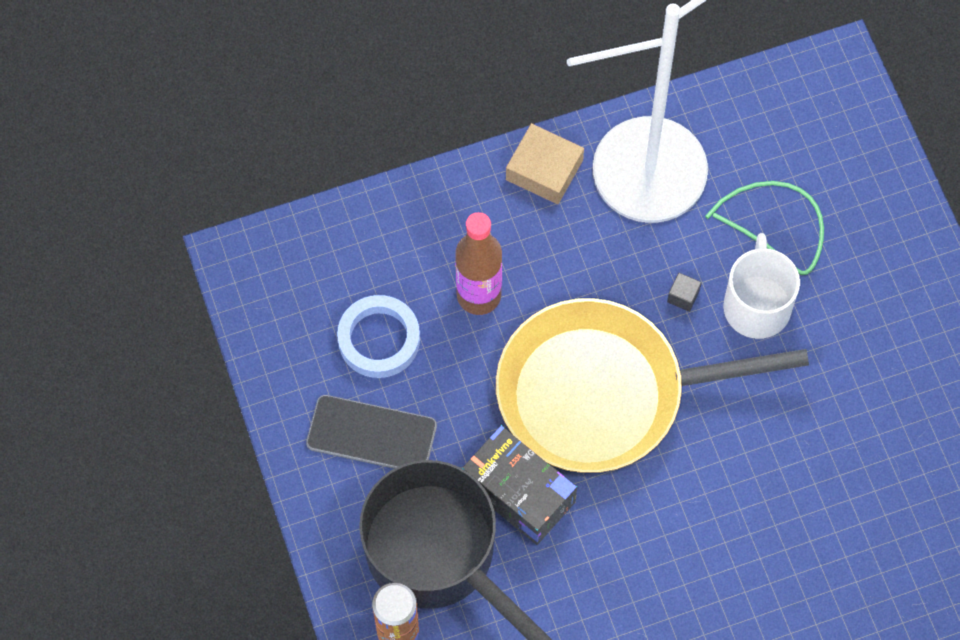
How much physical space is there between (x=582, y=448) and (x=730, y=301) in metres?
0.273

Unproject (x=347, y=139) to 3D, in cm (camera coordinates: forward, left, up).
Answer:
(435.0, 23.8, 32.5)

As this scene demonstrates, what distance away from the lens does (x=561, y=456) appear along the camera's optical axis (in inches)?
123.72

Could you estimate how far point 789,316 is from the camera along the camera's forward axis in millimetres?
3194

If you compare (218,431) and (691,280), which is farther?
(218,431)

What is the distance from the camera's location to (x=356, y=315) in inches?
125.80

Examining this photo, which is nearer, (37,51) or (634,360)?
(634,360)

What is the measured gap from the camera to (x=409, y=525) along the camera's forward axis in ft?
10.199

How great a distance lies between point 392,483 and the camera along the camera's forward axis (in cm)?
307.5

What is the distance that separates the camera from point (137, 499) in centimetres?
410.0

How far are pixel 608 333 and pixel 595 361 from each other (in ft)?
0.143

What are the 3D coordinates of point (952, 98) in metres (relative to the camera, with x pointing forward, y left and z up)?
(4.377, -0.855, 0.401)

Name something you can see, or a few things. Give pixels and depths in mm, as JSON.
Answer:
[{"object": "box", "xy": [521, 485], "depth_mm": 3062}, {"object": "mug", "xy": [761, 292], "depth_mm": 3227}]

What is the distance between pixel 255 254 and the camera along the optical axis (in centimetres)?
325.5

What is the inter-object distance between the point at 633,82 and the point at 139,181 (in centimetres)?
90.9

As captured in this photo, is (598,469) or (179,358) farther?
(179,358)

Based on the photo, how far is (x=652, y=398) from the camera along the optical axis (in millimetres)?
3172

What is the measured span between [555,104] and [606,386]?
1.289m
